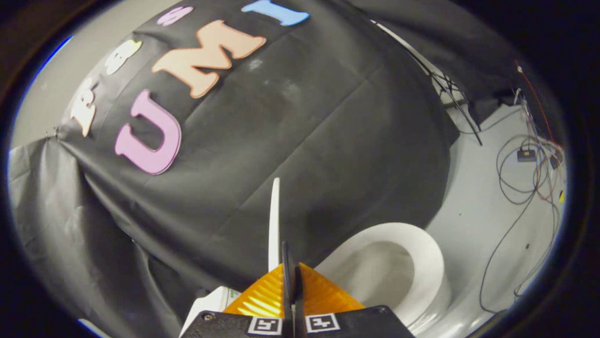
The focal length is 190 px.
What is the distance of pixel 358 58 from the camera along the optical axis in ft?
1.524

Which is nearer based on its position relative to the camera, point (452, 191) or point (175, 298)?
point (175, 298)

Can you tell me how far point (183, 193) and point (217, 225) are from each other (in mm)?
158

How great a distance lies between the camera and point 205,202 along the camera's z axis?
50.0 cm

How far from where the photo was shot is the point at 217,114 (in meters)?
0.469

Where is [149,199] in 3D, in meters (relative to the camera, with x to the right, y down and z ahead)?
(-0.523, 0.112, 0.490)

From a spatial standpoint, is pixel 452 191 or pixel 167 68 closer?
pixel 167 68

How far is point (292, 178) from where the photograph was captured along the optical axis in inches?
19.81

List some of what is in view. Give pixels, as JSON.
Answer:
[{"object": "white oval toilet seat", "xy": [428, 253]}, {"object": "cables", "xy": [527, 171]}, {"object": "thin white plastic toilet lid", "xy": [274, 224]}]

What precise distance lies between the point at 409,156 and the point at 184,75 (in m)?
0.772

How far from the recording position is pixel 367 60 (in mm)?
466

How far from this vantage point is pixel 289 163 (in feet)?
1.635

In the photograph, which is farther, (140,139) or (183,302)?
(140,139)

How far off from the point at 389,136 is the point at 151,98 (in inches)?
30.70

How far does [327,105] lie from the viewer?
0.485m

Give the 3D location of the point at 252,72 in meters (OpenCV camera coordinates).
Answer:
(-0.130, -0.316, 0.454)

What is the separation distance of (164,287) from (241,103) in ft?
2.330

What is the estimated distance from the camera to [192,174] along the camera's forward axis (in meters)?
0.490
